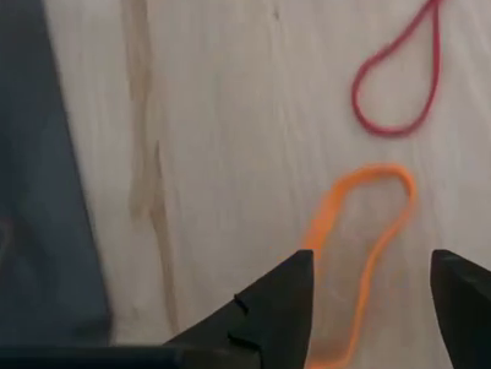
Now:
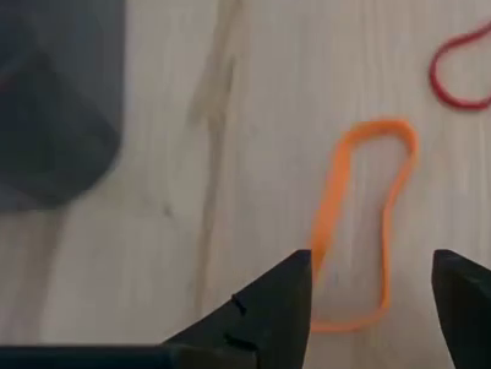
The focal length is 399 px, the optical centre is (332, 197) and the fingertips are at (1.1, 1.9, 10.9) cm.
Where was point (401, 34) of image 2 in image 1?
[316, 66]
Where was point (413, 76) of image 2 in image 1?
[336, 110]
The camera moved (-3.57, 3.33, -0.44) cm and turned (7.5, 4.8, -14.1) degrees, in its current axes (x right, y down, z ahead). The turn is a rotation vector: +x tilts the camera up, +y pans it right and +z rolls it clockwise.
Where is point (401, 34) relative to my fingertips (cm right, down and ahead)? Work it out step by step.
Match in image 1: (316, 66)
Lens distortion: small
Corrected for the turn = (316, 66) rotated by (-7.5, -4.8, 14.1) degrees = (309, 117)
Shift in x = 309 − 401 = -92 px
Pixels from centre = 309 − 332 = -23 px
Depth = (focal length × move right − pixels from centre × move ahead) / shift = (399 × (-3.57) − (-23) × (-0.44)) / (-92) = (-1424.43 − 10.12) / (-92) = -1434.55 / (-92) = 15.6 cm
Right of the camera = (x − centre x) × depth / focal length = (401 − 332) × 15.6 / 399 = 2.7 cm
Down from the camera = (y − centre y) × depth / focal length = (34 − 197) × 15.6 / 399 = -6.4 cm
Offset = (right, down, depth) − fingertips = (2.7, -6.4, 15.6) − (1.1, 1.9, 10.9) = (1.6, -8.3, 4.7) cm
Between the fingers? no
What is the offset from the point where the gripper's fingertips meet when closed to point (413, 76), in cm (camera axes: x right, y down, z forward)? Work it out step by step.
Match in image 1: (336, 110)
Lens distortion: small
Corrected for the turn = (336, 110) rotated by (-7.5, -4.8, 14.1) degrees = (317, 162)
Shift in x = 317 − 413 = -96 px
Pixels from centre = 317 − 332 = -15 px
Depth = (focal length × move right − pixels from centre × move ahead) / shift = (399 × (-3.57) − (-15) × (-0.44)) / (-96) = (-1424.43 − 6.6) / (-96) = -1431.03 / (-96) = 14.9 cm
Right of the camera = (x − centre x) × depth / focal length = (413 − 332) × 14.9 / 399 = 3.0 cm
Down from the camera = (y − centre y) × depth / focal length = (76 − 197) × 14.9 / 399 = -4.5 cm
Offset = (right, down, depth) − fingertips = (3.0, -4.5, 14.9) − (1.1, 1.9, 10.9) = (1.9, -6.4, 4.0) cm
Between the fingers? no
